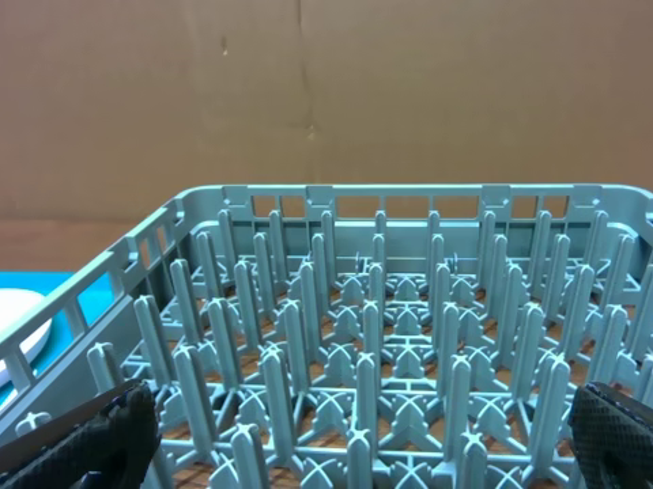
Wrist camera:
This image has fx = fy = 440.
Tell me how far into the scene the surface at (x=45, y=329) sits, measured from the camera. 418 millimeters.
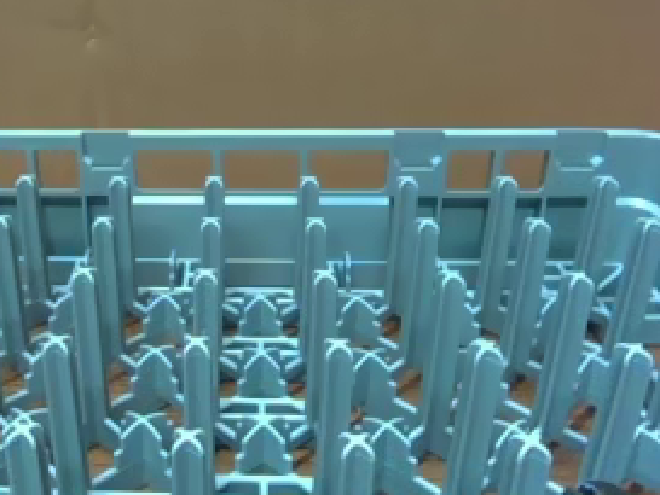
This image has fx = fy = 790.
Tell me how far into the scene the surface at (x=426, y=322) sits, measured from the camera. 433 millimeters.
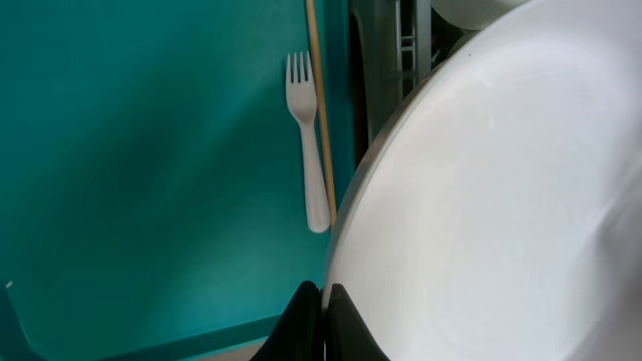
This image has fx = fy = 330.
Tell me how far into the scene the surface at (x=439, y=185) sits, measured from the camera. 122 millimeters.
